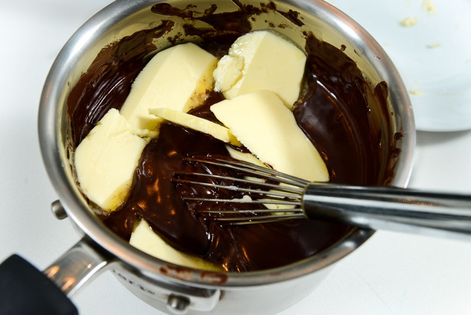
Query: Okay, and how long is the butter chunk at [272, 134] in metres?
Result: 0.056 meters.
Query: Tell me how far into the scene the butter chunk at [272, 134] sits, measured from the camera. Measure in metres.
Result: 0.292 meters.
